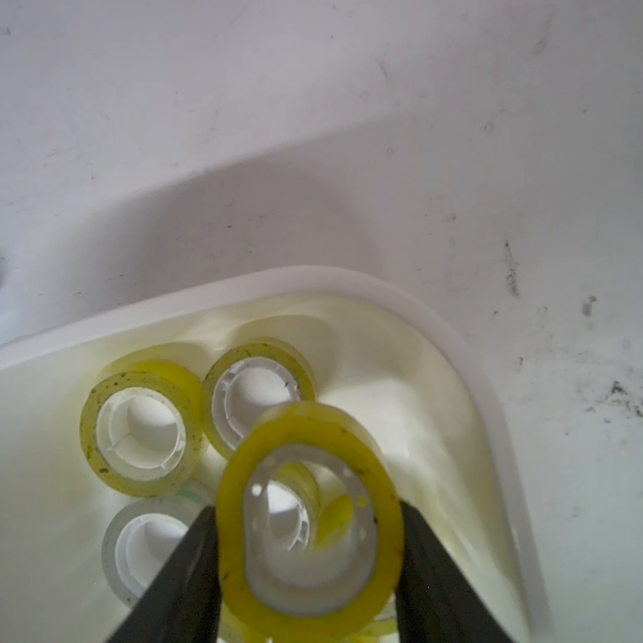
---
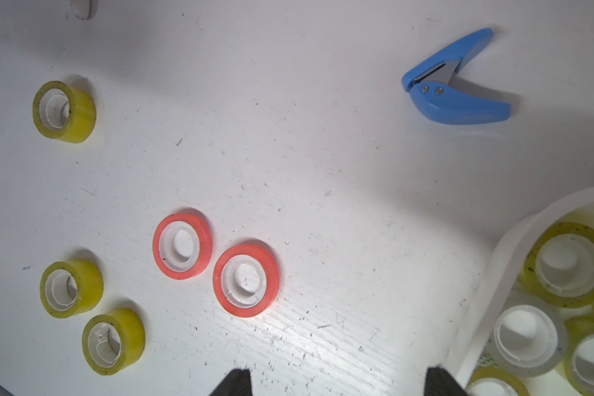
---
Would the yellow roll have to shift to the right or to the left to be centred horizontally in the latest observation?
Right.
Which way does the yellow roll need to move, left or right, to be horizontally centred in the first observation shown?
Right.
